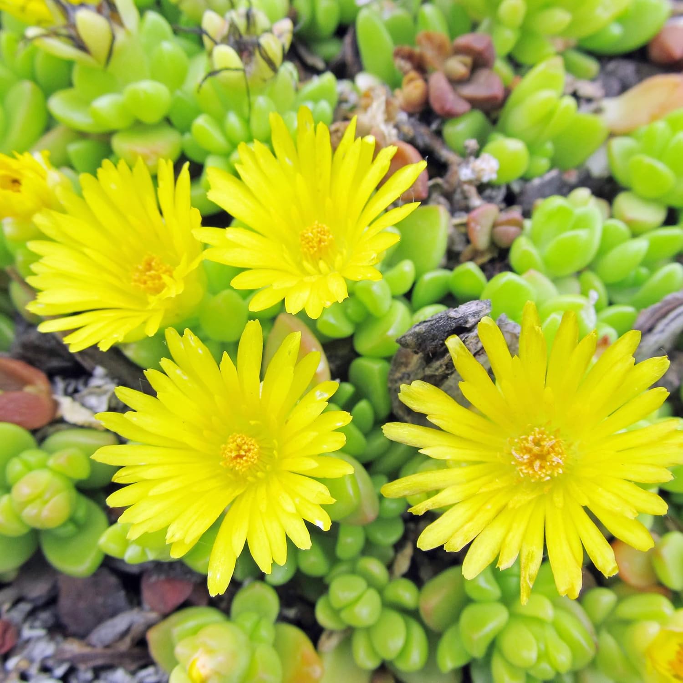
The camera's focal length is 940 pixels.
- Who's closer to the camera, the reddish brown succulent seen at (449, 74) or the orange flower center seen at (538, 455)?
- the orange flower center
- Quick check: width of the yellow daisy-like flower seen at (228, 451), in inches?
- 1.1 in
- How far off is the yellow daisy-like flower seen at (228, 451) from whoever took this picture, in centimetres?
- 11.1 cm
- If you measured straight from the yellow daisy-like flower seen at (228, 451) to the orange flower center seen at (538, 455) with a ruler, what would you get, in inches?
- 1.4 in
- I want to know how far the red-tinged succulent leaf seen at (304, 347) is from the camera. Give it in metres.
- 0.112 m
